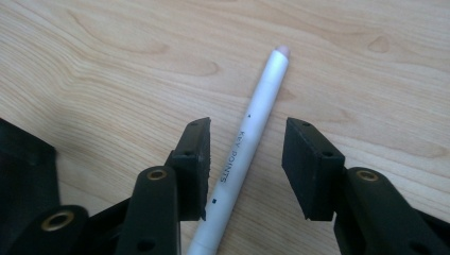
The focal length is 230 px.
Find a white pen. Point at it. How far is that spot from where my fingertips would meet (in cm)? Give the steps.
Where the fingertips would meet: pixel (242, 140), depth ≈ 11.2 cm
White pen: pixel (260, 106), depth ≈ 12.7 cm
Forward = object depth - fingertip depth = 12.7 - 11.2 = 1.5 cm
Right of the fingertips ≈ 1.1 cm
Down from the fingertips ≈ -1.8 cm
Straight-line distance = sqrt(forward^2 + right^2 + down^2) = sqrt(1.5^2 + 1.1^2 + (-1.8)^2) = 2.6 cm
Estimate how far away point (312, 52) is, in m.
0.151
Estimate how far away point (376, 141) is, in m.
0.125
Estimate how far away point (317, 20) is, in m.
0.161
